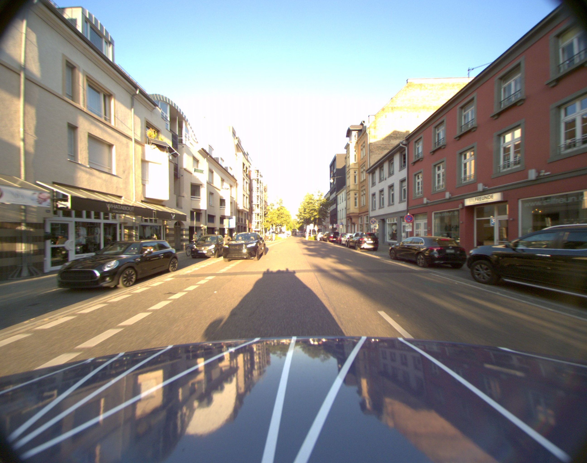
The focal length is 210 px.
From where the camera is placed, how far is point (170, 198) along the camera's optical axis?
16466mm

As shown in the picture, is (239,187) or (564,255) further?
(239,187)

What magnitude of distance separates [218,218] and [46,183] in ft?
62.3

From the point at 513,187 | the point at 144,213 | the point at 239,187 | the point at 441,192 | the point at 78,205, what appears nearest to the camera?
the point at 78,205

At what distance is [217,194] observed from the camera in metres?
26.8

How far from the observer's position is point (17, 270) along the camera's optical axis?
287 inches

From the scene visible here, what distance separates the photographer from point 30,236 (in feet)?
25.0

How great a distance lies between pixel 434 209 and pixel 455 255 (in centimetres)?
744

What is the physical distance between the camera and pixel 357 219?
32.4m

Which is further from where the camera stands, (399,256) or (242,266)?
(399,256)

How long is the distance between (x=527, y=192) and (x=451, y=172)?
191 inches

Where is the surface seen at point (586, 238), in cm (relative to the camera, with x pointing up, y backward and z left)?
(-10, -428, -606)

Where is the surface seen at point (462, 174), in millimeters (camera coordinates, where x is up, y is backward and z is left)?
(3597, -12490, -10183)

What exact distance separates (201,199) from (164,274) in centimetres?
1351

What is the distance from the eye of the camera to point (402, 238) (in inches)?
770

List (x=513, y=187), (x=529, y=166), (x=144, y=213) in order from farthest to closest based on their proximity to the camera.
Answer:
(x=144, y=213), (x=513, y=187), (x=529, y=166)

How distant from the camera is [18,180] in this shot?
7.35m

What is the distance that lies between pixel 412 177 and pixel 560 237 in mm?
14265

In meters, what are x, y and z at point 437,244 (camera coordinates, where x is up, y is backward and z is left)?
(-0.49, -9.05, -6.28)

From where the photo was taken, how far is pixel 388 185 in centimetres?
2214

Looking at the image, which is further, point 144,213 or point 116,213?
point 144,213

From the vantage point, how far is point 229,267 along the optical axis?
10.3 metres

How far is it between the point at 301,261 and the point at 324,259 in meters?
1.63
